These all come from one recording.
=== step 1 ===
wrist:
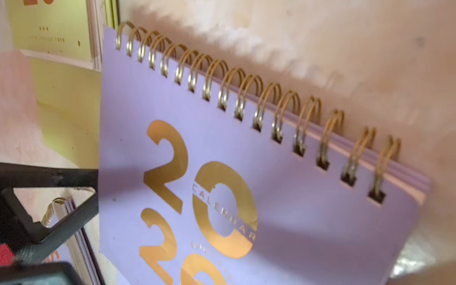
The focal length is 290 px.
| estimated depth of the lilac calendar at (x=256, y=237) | 0.107 metres. |
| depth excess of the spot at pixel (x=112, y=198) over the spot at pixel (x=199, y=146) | 0.058 metres. |
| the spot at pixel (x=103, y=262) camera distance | 0.257 metres. |
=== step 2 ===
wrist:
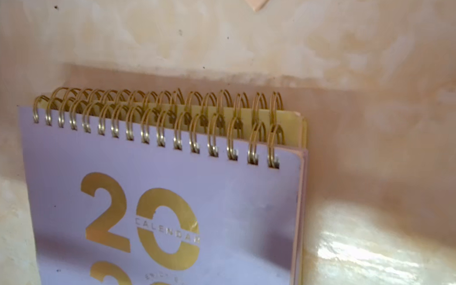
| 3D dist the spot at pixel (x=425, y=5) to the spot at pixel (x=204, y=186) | 0.102 metres. |
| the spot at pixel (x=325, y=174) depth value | 0.122 metres. |
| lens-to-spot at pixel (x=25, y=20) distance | 0.200 metres. |
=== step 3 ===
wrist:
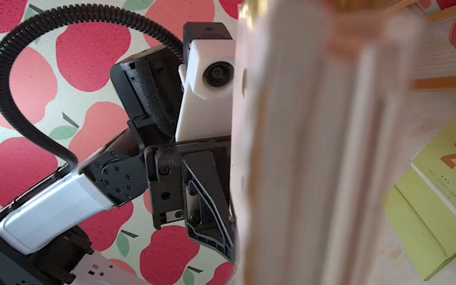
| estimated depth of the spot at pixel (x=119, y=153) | 0.303 metres. |
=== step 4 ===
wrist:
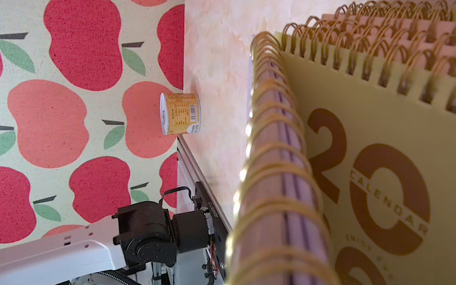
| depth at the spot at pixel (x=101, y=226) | 0.443 metres. |
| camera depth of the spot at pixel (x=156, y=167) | 0.825 metres. |
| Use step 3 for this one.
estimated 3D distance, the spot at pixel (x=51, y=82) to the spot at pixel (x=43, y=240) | 0.446 metres. |
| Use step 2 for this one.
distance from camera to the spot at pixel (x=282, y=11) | 0.121 metres. |
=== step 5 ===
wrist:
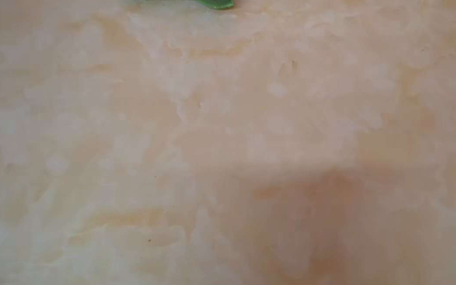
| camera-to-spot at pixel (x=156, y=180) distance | 0.227 metres. |
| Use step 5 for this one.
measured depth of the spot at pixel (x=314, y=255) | 0.189 metres. |
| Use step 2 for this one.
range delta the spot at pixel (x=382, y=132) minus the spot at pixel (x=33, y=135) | -0.053 metres. |
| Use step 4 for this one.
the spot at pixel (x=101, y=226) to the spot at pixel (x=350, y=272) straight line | 0.403 metres. |
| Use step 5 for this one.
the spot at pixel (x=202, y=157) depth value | 0.232 metres. |
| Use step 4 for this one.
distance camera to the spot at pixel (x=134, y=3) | 0.660 metres. |
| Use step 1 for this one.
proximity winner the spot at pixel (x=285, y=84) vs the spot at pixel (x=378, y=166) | The spot at pixel (x=378, y=166). |
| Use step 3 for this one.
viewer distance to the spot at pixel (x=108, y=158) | 0.311 metres. |
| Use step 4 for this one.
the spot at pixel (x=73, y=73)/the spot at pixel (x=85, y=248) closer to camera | The spot at pixel (x=85, y=248). |
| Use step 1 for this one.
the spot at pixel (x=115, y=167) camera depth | 0.168 metres. |
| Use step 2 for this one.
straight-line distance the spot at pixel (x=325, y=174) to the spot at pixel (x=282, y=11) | 0.066 metres. |
